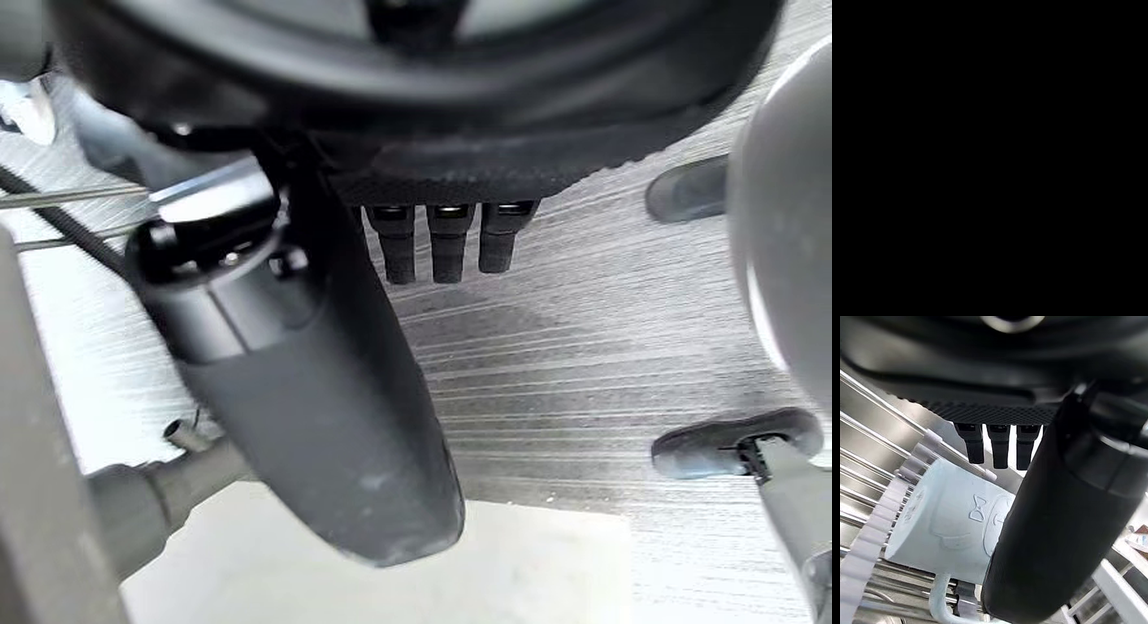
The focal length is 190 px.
(1) Is the gap between the camera and the spot at x=1021, y=564 smaller than 10cm? Answer yes or no.
Solution: Yes
(2) In this image, which is closer: the spot at x=957, y=421 or the spot at x=1053, y=479?
Solution: The spot at x=1053, y=479
(3) What depth does the camera see the spot at x=1049, y=610 at?
Solution: 7cm
(4) dist the spot at x=1049, y=610 to the spot at x=1107, y=559?
Solution: 47cm
(5) Does the gap between the lens and the spot at x=1002, y=413 exceed 10cm? Answer yes or no.
Solution: No
(6) Would you say the spot at x=1107, y=559 or the spot at x=1068, y=348 is farther from the camera?
Solution: The spot at x=1107, y=559
